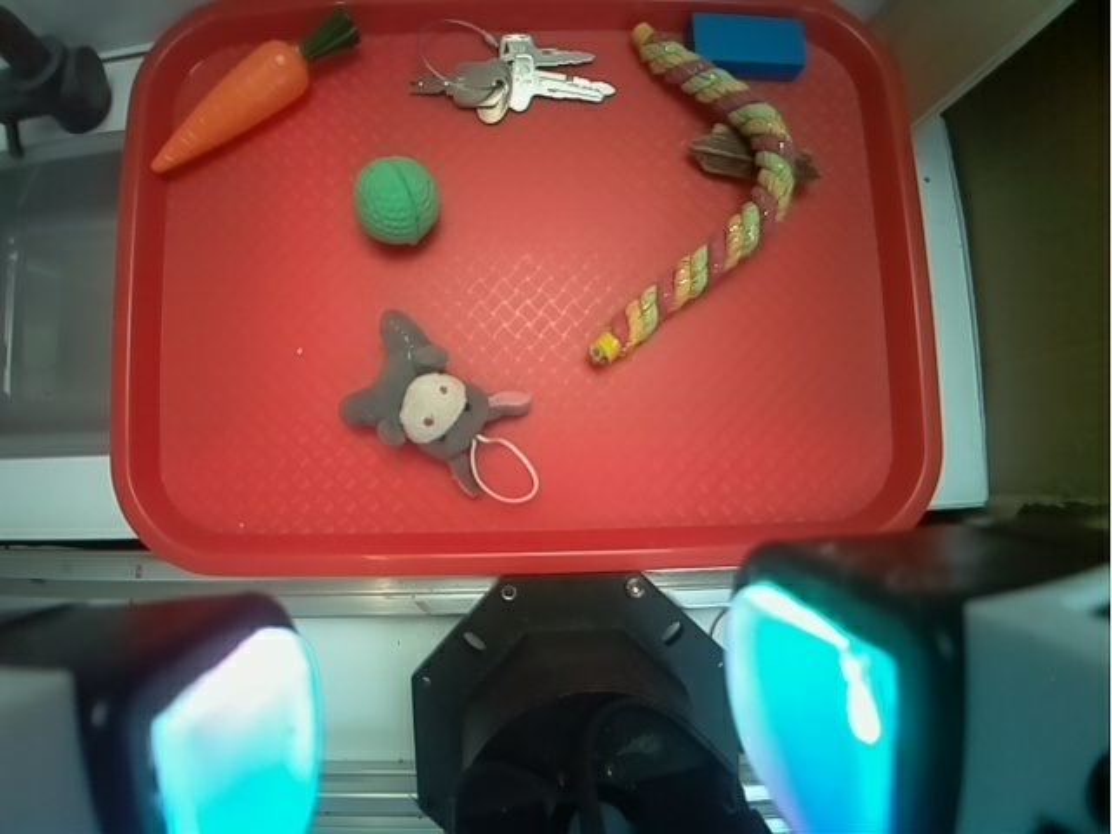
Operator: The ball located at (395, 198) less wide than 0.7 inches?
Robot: no
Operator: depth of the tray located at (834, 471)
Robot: 10.8 inches
